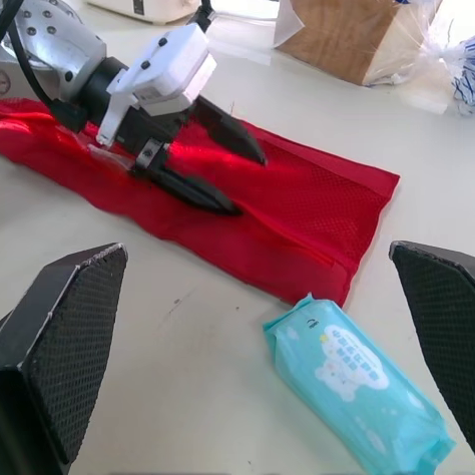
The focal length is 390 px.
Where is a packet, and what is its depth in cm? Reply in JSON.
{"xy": [356, 386], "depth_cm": 18.8}
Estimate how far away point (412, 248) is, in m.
0.092
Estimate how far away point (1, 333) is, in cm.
6.1
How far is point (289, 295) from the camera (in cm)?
24.6
